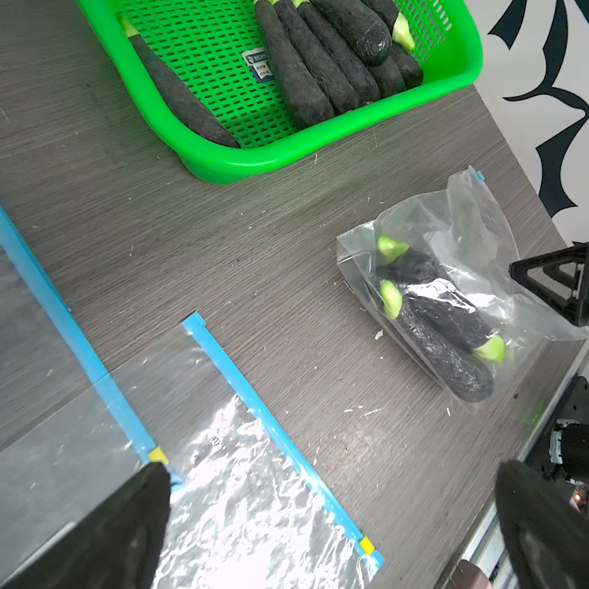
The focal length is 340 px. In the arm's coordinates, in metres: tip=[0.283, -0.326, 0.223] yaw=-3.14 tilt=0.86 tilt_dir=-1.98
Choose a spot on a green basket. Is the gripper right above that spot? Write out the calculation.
Green basket: pixel (305, 151)
Where the gripper would land: (219, 432)
Offset right in the picture ~ 0.031 m
Offset up in the picture ~ 0.187 m
Picture right, in the arm's axes = (cos(yaw), sin(yaw)) = (cos(-3.14), sin(-3.14)) = (-1.000, -0.002)
Picture up, in the arm's axes = (-sin(yaw), cos(yaw)) = (0.002, -1.000)
Move = offset right * picture right + offset up * picture up = 0.031 * (-1.000, -0.002) + 0.187 * (0.002, -1.000) = (-0.031, -0.187) m
Goal = tip + move = (0.283, -0.326) + (-0.031, -0.187) = (0.252, -0.513) m
Length of the move = sqrt((-0.031)**2 + (-0.187)**2) = 0.190 m
Lined up (within 0.02 m)? 0.190 >= 0.02, so no
